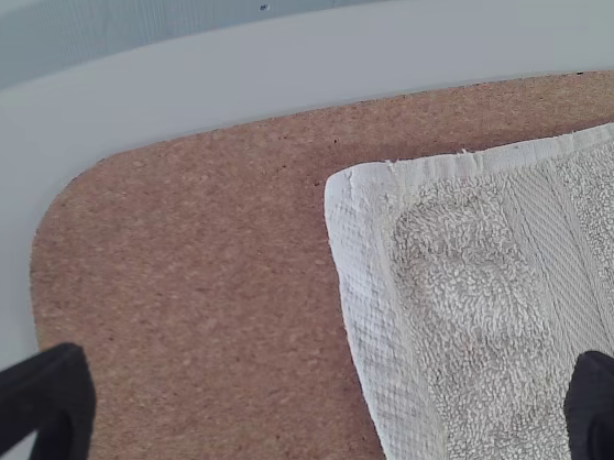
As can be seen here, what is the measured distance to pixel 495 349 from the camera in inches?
7.01

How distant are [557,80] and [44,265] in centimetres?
20.3

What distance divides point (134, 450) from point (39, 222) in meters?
0.082

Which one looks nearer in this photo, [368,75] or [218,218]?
[218,218]

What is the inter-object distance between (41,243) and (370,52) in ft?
0.451

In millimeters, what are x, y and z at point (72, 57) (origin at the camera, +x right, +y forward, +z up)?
(-94, 214, 68)

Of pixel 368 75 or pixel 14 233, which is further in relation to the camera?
pixel 368 75

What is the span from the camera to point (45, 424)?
85 millimetres

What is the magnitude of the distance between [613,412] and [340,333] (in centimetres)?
10.7

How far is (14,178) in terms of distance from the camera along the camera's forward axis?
0.192m

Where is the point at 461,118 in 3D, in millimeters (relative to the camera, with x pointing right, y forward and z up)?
(55, 209, 40)

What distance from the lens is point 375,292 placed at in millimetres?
178

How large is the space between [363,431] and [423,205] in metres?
0.075

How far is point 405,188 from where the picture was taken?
0.622 feet

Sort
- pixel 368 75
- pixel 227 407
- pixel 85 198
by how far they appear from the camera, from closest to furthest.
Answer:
1. pixel 227 407
2. pixel 85 198
3. pixel 368 75

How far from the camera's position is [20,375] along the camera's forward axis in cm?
7.6

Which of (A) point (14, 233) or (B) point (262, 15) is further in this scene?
(B) point (262, 15)

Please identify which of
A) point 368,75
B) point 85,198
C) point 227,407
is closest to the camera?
point 227,407

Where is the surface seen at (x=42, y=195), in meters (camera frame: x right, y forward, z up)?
(-0.091, 0.190, 0.012)

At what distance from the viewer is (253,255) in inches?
7.28

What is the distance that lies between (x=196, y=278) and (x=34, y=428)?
4.21 inches

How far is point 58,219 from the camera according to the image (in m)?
0.185

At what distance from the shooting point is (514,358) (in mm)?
175
